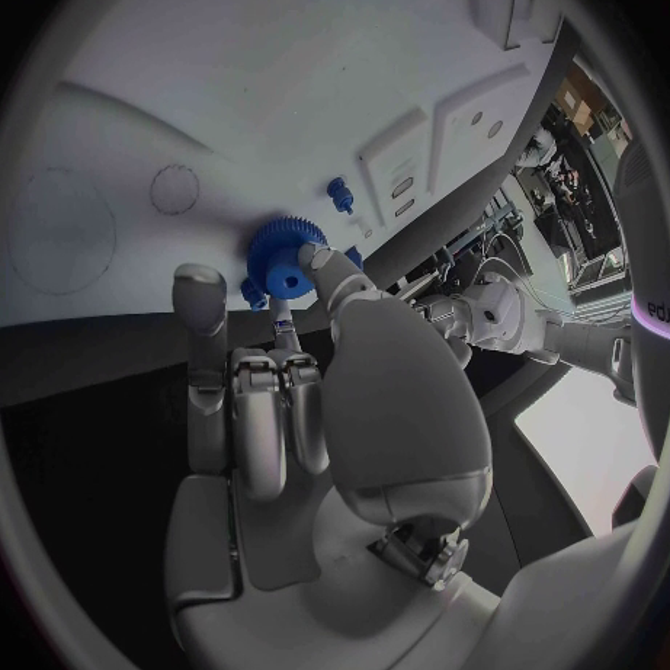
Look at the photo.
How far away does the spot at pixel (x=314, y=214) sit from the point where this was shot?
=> 0.137 metres.
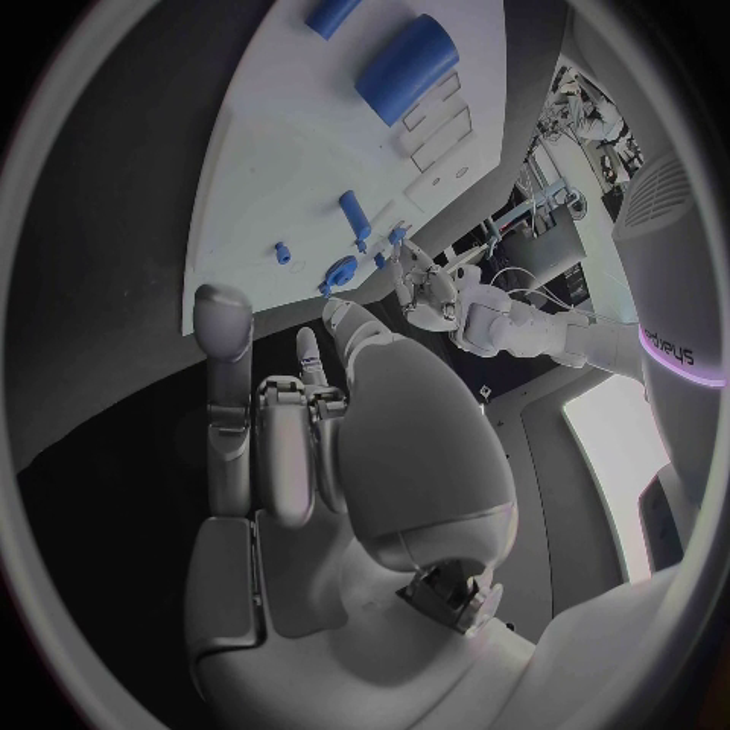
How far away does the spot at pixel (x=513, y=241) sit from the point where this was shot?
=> 1.123 metres.
